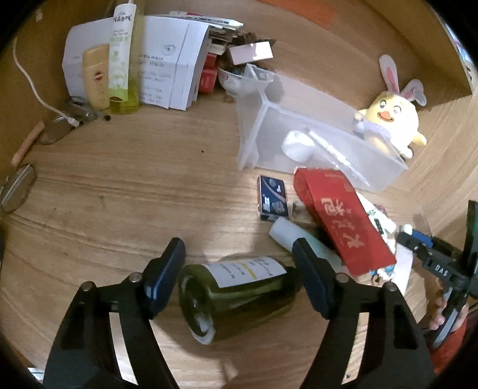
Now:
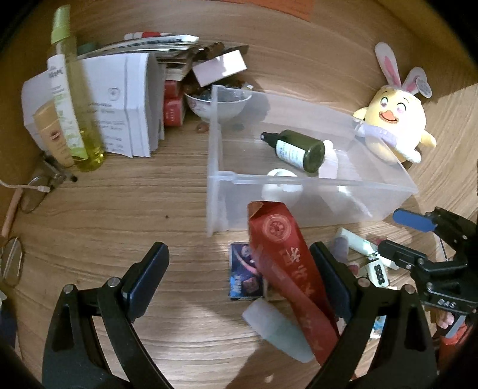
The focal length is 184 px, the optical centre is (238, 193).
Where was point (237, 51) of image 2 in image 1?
[267, 43]
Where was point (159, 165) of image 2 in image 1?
[193, 117]
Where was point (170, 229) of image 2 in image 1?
[205, 160]
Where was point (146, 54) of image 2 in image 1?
[207, 25]
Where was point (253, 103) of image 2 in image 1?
[277, 84]
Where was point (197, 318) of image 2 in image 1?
[229, 232]
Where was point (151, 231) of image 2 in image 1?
[187, 160]
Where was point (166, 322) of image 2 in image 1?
[197, 235]
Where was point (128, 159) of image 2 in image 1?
[163, 109]
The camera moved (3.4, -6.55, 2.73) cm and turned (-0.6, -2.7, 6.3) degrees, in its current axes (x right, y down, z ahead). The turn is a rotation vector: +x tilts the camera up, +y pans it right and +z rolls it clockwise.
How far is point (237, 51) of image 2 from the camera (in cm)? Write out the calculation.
Same point in image 1: (267, 43)
Lens distortion: too large to triangulate
Estimated depth ≈ 20.3 cm
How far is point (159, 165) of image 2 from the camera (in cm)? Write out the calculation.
Same point in image 1: (193, 117)
Lens distortion: too large to triangulate
Estimated depth ≈ 20.7 cm
